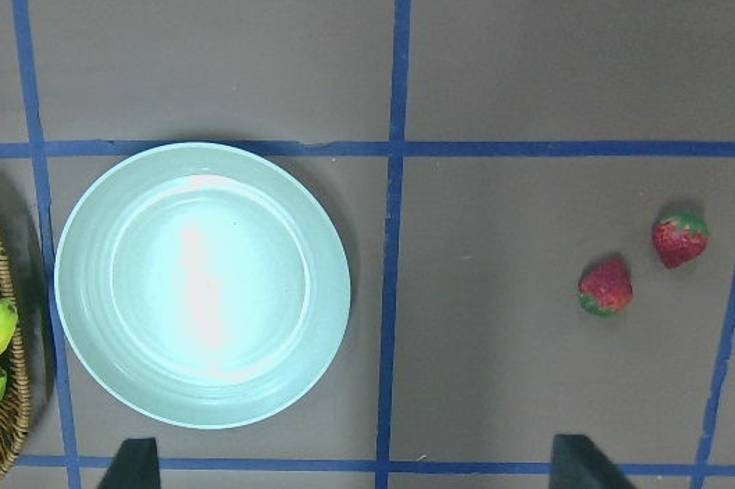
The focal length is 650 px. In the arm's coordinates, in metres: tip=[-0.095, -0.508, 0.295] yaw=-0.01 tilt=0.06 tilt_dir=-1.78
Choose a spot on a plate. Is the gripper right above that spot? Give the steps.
Plate: at (204, 288)
Where the gripper would land: (339, 241)
Offset right in the image ≈ -0.093 m
Offset up in the image ≈ -0.035 m
Image right, in the arm's axes = (cos(yaw), sin(yaw)) = (cos(-0.01), sin(-0.01)) = (1.000, -0.010)
Image up, in the arm's axes = (-sin(yaw), cos(yaw)) = (0.010, 1.000)
Move = offset right * image right + offset up * image up = -0.093 * (1.000, -0.010) + (-0.035) * (0.010, 1.000) = (-0.093, -0.034) m
Goal = tip + move = (-0.095, -0.508) + (-0.093, -0.034) = (-0.188, -0.542) m
Distance to move = sqrt((-0.093)^2 + (-0.034)^2) = 0.099 m
Lined up (within 0.02 m)? 0.099 >= 0.02, so no
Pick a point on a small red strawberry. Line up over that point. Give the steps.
Small red strawberry: at (680, 235)
Where the gripper would land: (339, 241)
Offset right in the image ≈ 0.217 m
Offset up in the image ≈ 0.002 m
Image right, in the arm's axes = (cos(yaw), sin(yaw)) = (cos(-0.01), sin(-0.01)) = (1.000, -0.010)
Image up, in the arm's axes = (-sin(yaw), cos(yaw)) = (0.010, 1.000)
Move = offset right * image right + offset up * image up = 0.217 * (1.000, -0.010) + 0.002 * (0.010, 1.000) = (0.217, 0.000) m
Goal = tip + move = (-0.095, -0.508) + (0.217, 0.000) = (0.122, -0.508) m
Distance to move = sqrt(0.217^2 + 0.000^2) = 0.217 m
Already lined up (within 0.02 m)? 0.217 >= 0.02, so no
